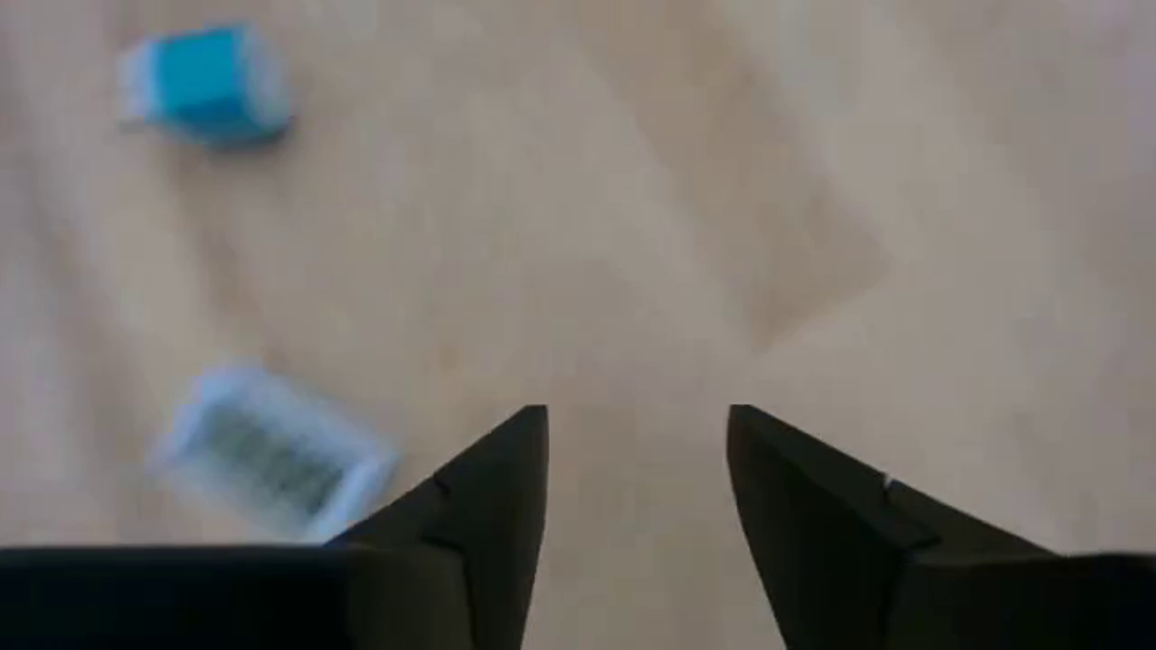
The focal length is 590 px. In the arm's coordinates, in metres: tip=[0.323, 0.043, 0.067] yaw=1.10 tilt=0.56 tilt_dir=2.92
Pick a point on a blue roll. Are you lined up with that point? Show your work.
Blue roll: at (206, 82)
Going straight down, the gripper lands at: (650, 430)
Error right in the image ~ -0.131 m
Error up in the image ~ 0.104 m
Image right, in the arm's axes = (cos(yaw), sin(yaw)) = (cos(1.10), sin(1.10)) = (0.454, 0.891)
Image up, in the arm's axes = (-sin(yaw), cos(yaw)) = (-0.891, 0.454)
Move = error right * image right + error up * image up = -0.131 * (0.454, 0.891) + 0.104 * (-0.891, 0.454) = (-0.152, -0.070) m
New position = tip + move = (0.323, 0.043) + (-0.152, -0.070) = (0.171, -0.027) m
Distance to move = sqrt((-0.152)**2 + (-0.070)**2) = 0.167 m
Lined up (within 0.02 m)? 0.167 >= 0.02, so no
